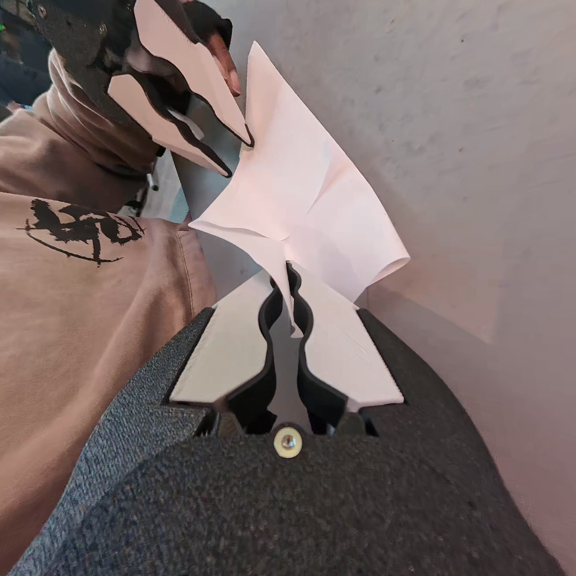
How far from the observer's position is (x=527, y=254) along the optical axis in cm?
8.6

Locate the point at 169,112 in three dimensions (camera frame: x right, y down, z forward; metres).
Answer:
(-0.099, -0.147, 0.201)

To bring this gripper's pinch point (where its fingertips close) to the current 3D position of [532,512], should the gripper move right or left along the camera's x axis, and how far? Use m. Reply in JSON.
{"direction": "right", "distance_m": 0.083}

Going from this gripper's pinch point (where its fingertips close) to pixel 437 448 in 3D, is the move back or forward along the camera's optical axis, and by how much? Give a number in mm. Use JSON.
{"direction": "back", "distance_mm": 98}

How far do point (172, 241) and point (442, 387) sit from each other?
0.351m

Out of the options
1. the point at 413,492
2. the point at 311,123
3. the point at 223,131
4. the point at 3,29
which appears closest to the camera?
the point at 413,492

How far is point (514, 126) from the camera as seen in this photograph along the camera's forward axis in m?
0.090

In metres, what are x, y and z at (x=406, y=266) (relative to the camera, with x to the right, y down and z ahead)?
(0.057, -0.010, 0.115)

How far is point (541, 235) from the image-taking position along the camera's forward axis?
83 millimetres

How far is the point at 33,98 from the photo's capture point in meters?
1.442

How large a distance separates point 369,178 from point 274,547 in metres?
0.144

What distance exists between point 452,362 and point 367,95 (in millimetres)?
144

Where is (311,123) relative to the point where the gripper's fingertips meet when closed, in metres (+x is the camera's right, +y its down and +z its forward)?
(0.016, -0.096, 0.009)

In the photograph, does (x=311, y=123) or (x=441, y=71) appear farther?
(x=311, y=123)

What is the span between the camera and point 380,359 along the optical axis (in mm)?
76

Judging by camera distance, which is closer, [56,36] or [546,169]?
[546,169]

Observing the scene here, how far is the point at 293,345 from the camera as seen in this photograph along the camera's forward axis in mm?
168

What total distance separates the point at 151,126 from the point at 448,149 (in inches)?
8.21

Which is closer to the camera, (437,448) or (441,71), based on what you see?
(437,448)

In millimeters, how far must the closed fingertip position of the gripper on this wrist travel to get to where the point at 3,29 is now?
5553

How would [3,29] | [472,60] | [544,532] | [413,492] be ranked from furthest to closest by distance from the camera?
[3,29]
[472,60]
[544,532]
[413,492]

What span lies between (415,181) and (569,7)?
0.065m

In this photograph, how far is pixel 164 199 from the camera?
8.260 ft

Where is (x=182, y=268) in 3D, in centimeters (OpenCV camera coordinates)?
(-13.4, -2.5, 30.8)

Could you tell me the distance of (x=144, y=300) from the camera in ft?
0.872

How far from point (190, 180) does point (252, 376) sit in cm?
31.6

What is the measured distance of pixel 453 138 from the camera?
10.4 centimetres
